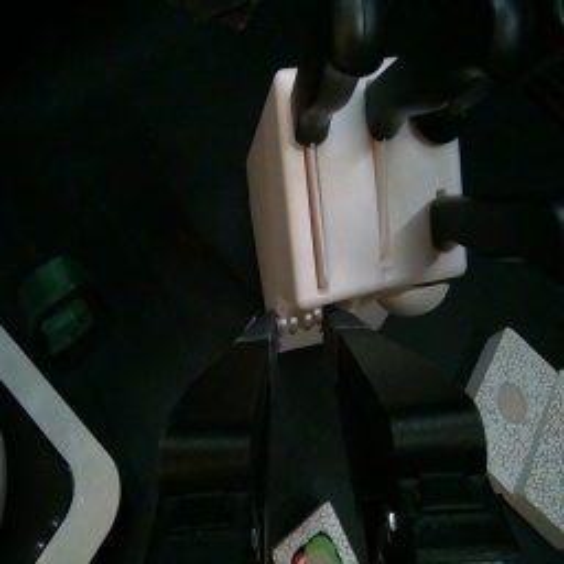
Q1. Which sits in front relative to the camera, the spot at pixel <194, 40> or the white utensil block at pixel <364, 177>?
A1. the white utensil block at pixel <364, 177>

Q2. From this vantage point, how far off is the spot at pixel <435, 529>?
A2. 0.066 metres

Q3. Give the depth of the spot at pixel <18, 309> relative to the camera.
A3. 0.225 metres

